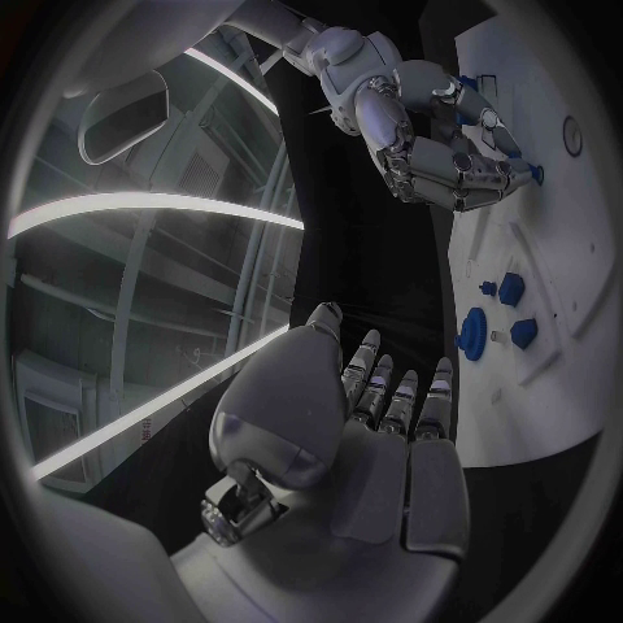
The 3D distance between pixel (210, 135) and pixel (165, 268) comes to 1.67 metres.
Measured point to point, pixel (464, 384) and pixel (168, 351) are 2.69 metres apart.
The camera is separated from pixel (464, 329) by 0.18 metres.
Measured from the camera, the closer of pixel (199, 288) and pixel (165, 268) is pixel (165, 268).
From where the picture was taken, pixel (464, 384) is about 0.19 metres away.
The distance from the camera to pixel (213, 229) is 2.03 metres.
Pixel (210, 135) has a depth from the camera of 1.78 metres.
